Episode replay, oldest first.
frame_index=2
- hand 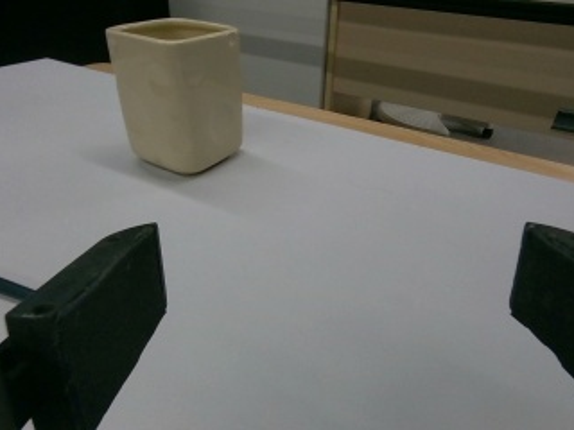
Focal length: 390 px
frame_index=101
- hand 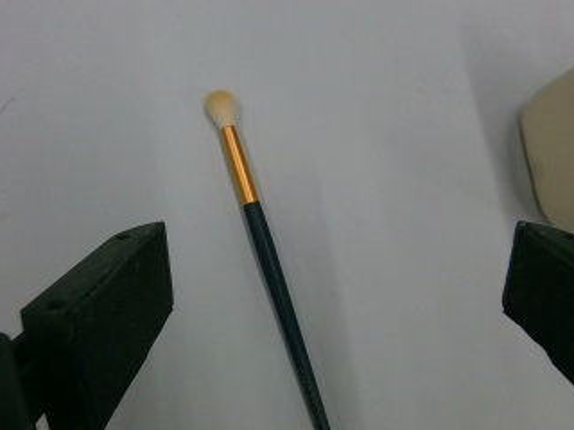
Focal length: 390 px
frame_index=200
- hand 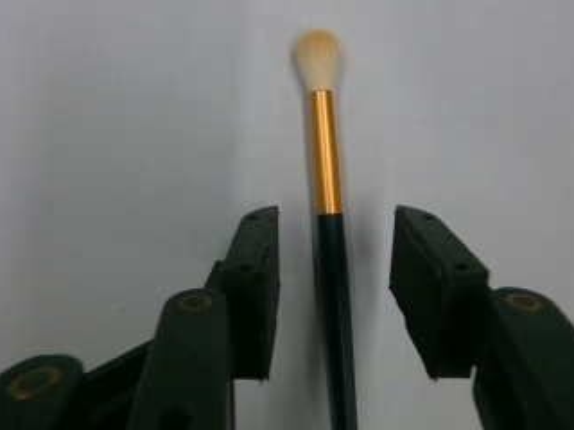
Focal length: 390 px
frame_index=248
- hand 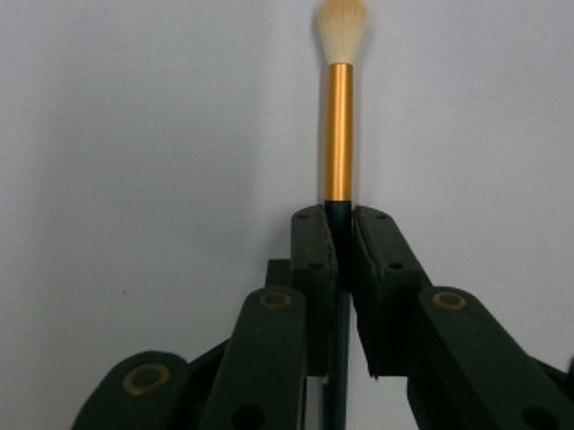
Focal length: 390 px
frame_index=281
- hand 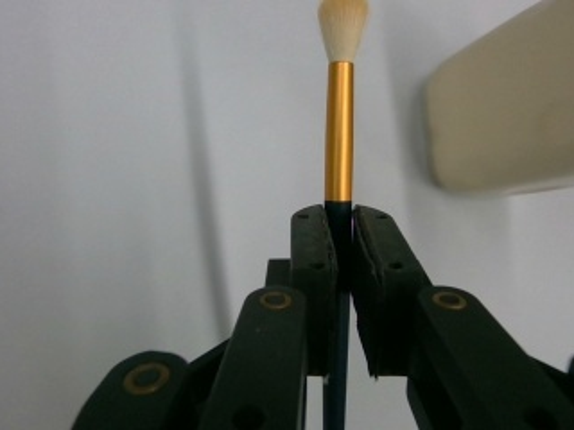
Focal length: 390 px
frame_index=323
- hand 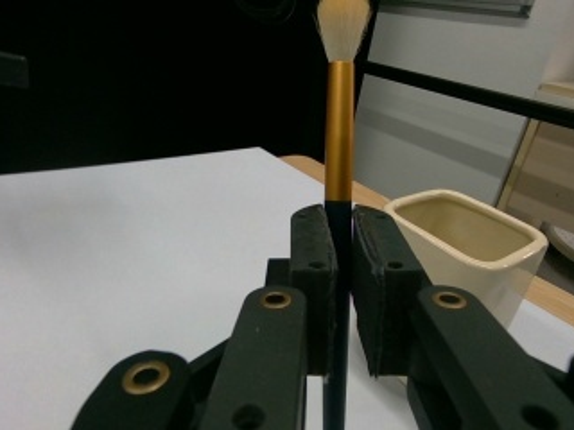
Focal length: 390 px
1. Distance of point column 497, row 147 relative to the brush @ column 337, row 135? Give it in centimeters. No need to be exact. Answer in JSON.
{"estimate_cm": 142}
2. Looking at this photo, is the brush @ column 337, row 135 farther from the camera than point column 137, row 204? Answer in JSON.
{"estimate": false}
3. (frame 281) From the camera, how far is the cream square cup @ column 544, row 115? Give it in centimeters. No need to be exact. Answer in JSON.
{"estimate_cm": 16}
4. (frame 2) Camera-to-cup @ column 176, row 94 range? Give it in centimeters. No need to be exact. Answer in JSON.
{"estimate_cm": 28}
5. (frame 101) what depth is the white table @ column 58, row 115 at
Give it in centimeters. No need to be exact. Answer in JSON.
{"estimate_cm": 16}
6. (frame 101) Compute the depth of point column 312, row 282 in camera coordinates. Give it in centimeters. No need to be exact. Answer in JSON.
{"estimate_cm": 17}
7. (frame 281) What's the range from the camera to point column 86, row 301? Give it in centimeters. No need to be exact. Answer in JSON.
{"estimate_cm": 15}
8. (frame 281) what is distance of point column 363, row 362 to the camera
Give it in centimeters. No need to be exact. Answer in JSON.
{"estimate_cm": 19}
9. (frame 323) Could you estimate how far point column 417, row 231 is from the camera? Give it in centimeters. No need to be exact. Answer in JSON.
{"estimate_cm": 21}
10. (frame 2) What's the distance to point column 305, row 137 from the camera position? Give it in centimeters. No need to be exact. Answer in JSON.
{"estimate_cm": 41}
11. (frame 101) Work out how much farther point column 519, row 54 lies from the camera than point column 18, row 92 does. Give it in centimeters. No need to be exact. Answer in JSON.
{"estimate_cm": 6}
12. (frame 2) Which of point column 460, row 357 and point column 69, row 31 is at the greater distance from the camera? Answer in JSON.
{"estimate": "point column 69, row 31"}
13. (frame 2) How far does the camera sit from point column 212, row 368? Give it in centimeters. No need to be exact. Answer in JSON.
{"estimate_cm": 18}
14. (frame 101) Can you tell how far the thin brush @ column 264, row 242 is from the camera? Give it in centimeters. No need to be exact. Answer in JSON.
{"estimate_cm": 16}
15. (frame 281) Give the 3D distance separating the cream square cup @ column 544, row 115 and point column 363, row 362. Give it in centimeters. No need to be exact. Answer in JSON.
{"estimate_cm": 14}
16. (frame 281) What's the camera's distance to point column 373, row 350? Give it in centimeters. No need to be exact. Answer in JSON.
{"estimate_cm": 8}
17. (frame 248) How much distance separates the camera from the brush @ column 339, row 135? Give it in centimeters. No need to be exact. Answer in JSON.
{"estimate_cm": 10}
